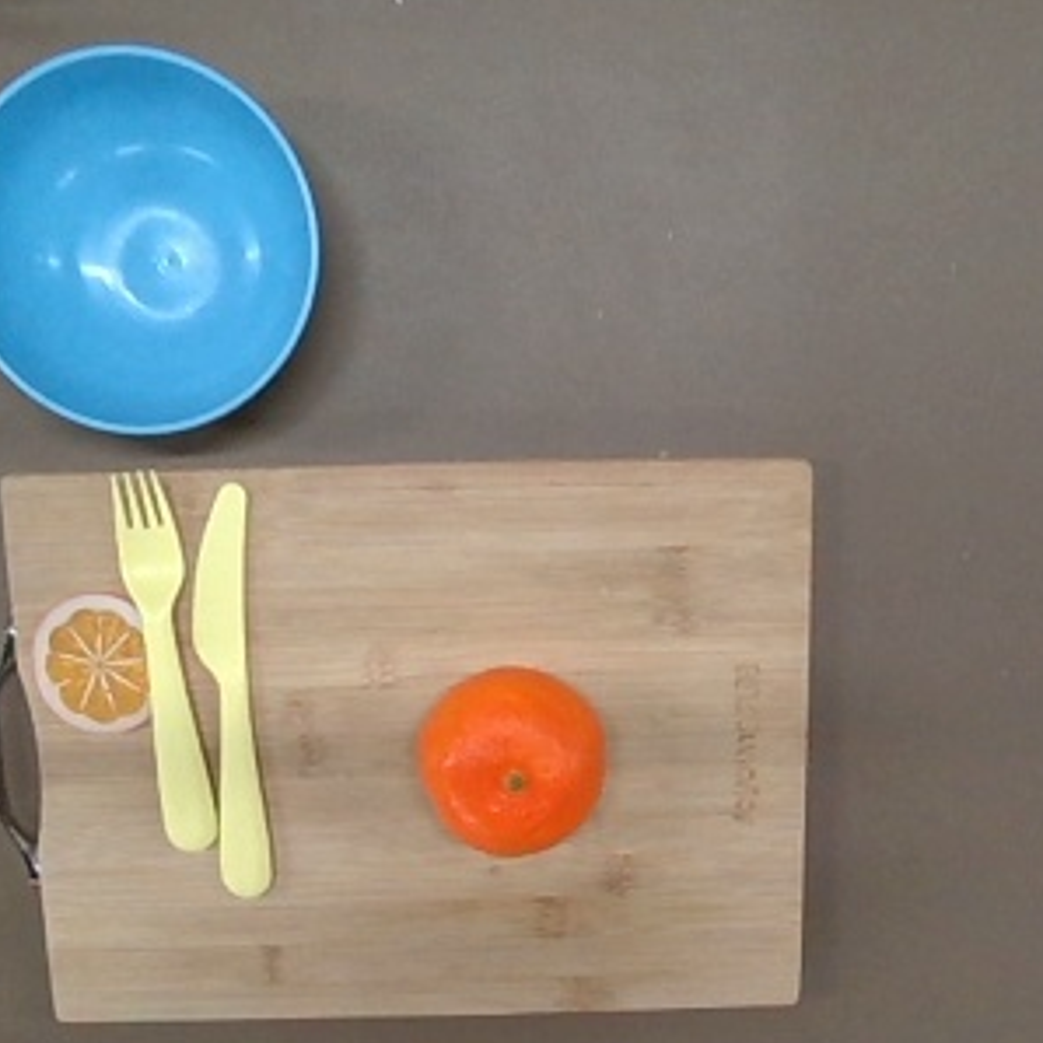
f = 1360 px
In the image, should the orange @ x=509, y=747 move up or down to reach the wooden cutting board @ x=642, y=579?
up
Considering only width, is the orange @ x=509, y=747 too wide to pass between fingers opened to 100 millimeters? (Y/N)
N
